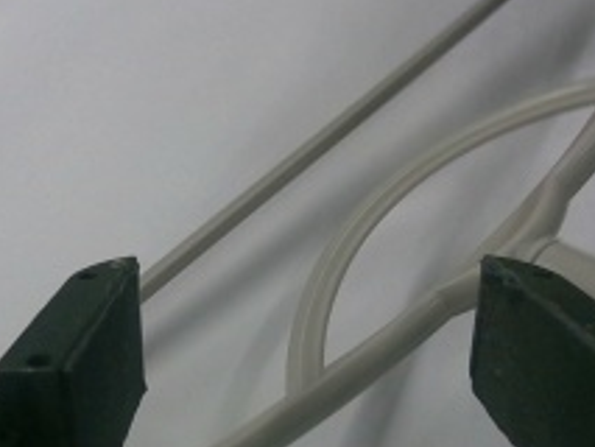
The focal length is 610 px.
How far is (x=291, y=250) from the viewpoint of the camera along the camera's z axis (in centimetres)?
24.2

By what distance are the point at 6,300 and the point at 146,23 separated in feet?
0.635

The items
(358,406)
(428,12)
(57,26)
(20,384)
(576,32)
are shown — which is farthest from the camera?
(57,26)

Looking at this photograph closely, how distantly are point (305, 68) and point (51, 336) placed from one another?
10.13 inches

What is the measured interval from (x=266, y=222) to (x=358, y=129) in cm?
6.3

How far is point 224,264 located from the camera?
0.798 ft

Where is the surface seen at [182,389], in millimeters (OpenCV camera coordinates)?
(-41, 59, 210)

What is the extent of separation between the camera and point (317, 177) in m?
0.265

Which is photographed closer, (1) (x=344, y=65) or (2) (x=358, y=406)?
(2) (x=358, y=406)

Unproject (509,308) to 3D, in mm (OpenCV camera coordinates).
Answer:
(32, 13, 93)

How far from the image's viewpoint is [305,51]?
1.054 ft

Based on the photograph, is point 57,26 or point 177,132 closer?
point 177,132

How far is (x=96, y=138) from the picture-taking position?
0.305 m

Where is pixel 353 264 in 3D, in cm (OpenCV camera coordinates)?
(2.1, 1.6, 23.3)

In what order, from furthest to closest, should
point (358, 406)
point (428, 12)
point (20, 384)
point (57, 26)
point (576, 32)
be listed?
1. point (57, 26)
2. point (428, 12)
3. point (576, 32)
4. point (358, 406)
5. point (20, 384)

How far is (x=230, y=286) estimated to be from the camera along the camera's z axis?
0.774ft

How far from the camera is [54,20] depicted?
38.2 cm

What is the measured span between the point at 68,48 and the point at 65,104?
0.054 metres

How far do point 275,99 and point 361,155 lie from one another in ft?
0.198

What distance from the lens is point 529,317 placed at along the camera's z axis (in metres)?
0.088

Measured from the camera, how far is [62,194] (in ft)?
0.930

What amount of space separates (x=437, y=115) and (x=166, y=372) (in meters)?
0.162

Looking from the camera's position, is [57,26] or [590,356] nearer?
[590,356]
